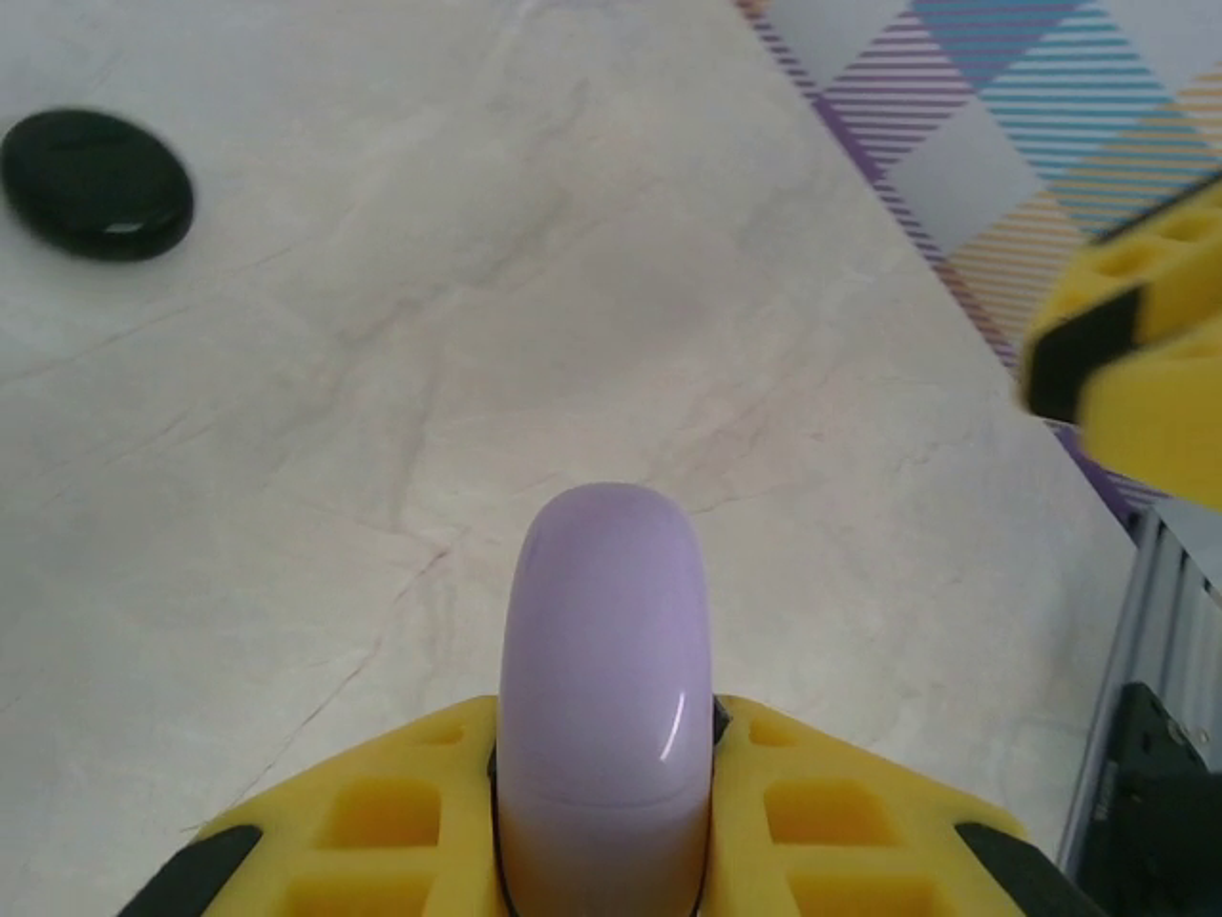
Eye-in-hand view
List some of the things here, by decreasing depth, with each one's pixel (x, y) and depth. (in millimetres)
- colorful patterned cloth: [1001, 136], 573 mm
- black oval object: [94, 184], 216 mm

